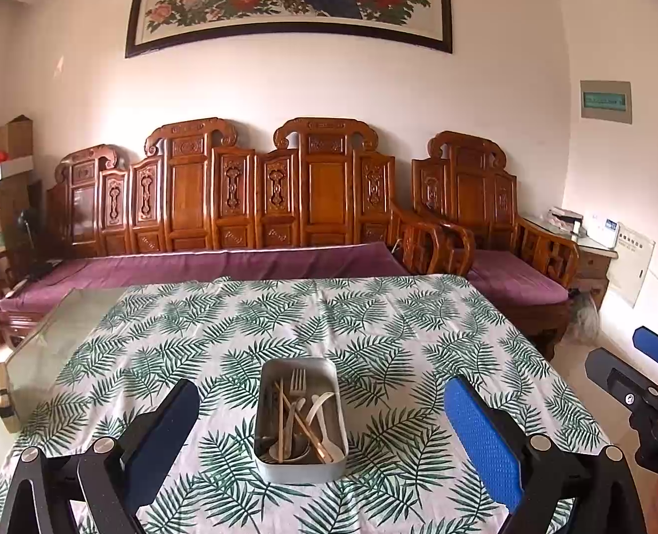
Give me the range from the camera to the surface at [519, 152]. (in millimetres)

1570 millimetres

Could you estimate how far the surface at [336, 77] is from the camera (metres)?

1.365 metres

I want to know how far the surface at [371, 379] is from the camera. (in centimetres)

52.8 centimetres

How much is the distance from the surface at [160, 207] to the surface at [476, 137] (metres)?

1.777 metres

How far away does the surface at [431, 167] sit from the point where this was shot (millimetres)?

1526 millimetres

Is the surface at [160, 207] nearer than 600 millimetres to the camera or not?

Nope

